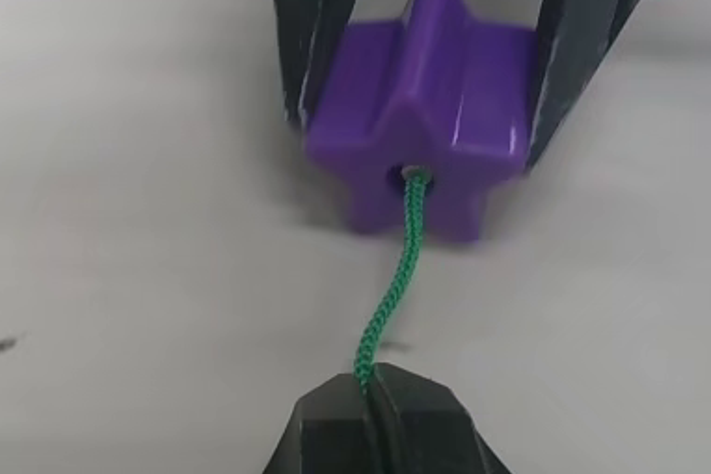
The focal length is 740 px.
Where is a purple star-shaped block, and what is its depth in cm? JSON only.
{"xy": [425, 88], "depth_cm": 10.0}
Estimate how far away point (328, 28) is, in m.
0.110
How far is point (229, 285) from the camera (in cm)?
11.7
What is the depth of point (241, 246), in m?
0.121
